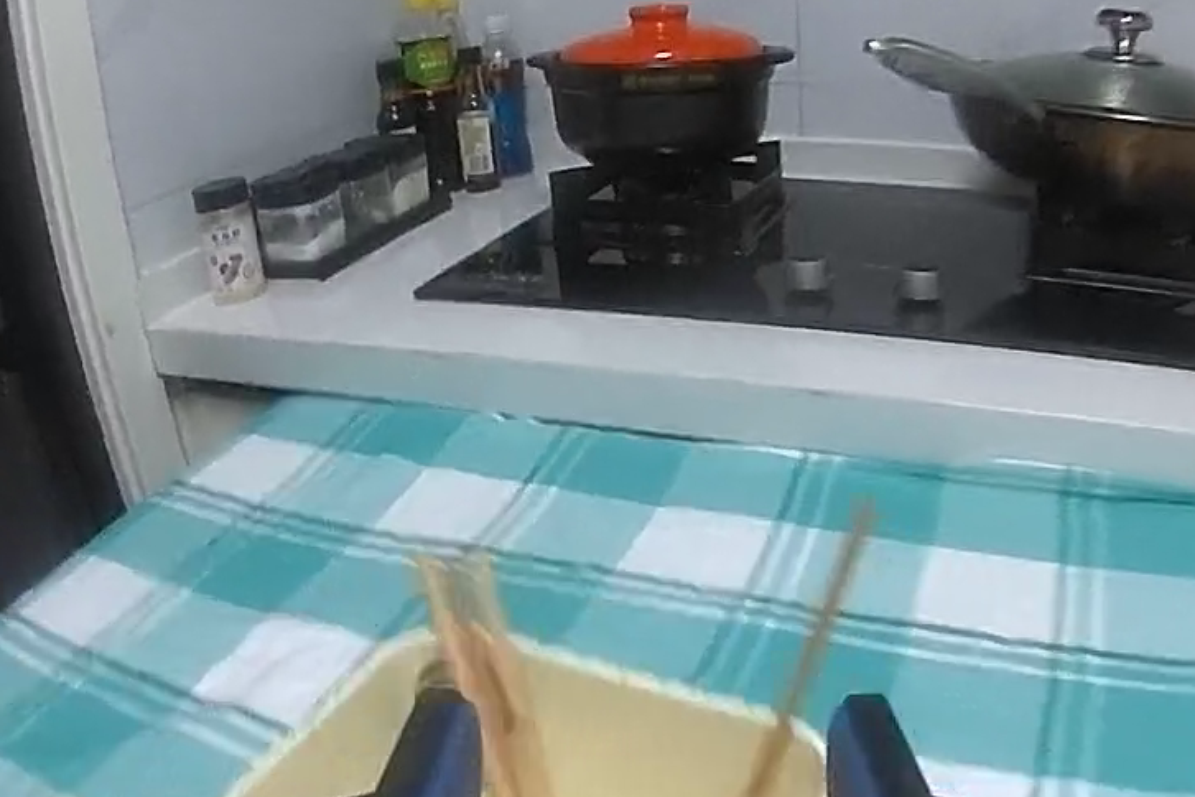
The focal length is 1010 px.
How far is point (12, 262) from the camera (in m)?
0.784
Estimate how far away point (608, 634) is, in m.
0.522
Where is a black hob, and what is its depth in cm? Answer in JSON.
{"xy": [743, 239], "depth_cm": 88.5}
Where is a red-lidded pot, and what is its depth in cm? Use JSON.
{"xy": [669, 83], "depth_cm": 82.7}
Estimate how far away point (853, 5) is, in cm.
104.6
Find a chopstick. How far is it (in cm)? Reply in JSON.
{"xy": [761, 789], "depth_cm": 30.3}
